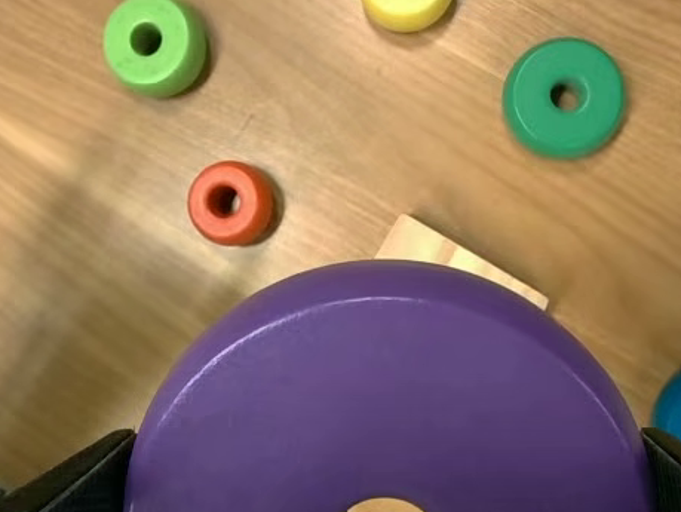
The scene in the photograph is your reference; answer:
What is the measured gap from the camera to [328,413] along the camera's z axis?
0.08m

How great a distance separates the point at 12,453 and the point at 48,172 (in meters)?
0.16

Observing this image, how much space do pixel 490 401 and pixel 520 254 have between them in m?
0.23

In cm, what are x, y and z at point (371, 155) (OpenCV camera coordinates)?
(1.7, -5.3, 30.5)

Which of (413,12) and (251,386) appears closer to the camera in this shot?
(251,386)

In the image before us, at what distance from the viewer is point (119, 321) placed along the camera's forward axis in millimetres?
332

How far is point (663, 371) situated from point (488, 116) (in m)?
0.16

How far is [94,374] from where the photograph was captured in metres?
0.34

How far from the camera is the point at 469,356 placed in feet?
0.26

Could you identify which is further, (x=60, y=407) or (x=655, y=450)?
(x=60, y=407)

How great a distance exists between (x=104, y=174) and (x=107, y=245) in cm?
4.0

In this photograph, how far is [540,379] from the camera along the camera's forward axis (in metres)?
0.08

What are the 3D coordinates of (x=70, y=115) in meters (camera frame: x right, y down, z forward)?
(-0.152, -0.080, 0.336)

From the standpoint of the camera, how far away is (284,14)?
0.31 metres

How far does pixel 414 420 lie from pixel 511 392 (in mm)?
14

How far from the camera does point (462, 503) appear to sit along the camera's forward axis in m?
0.08

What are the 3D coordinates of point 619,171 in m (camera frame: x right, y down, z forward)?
(0.141, -0.043, 0.281)

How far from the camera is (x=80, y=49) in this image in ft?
1.10

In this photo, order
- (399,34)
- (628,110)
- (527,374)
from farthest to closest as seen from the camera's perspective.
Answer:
(399,34)
(628,110)
(527,374)

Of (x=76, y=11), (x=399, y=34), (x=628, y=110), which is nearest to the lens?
(x=628, y=110)

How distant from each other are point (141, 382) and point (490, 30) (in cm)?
26.8

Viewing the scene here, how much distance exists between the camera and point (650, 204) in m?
0.28

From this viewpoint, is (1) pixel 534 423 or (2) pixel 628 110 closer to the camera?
(1) pixel 534 423
